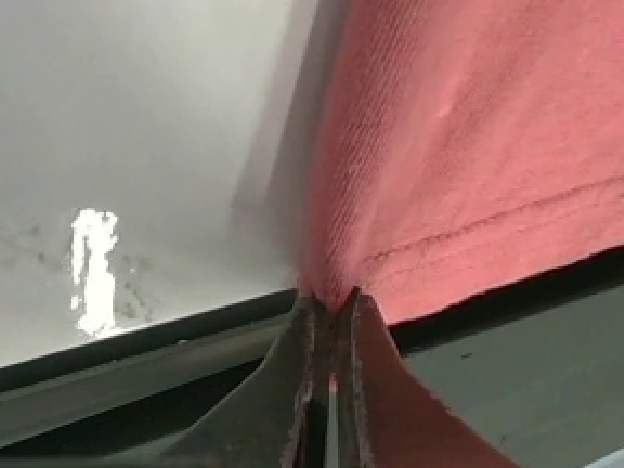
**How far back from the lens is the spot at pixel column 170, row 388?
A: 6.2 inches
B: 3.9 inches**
A

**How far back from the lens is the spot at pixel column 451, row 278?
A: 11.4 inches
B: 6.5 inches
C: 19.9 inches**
B

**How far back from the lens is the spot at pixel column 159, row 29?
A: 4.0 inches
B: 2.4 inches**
A

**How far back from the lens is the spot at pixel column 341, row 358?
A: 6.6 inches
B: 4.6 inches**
B

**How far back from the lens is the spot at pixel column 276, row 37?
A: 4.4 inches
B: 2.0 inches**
A

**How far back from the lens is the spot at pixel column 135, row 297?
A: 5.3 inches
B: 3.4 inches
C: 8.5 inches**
A

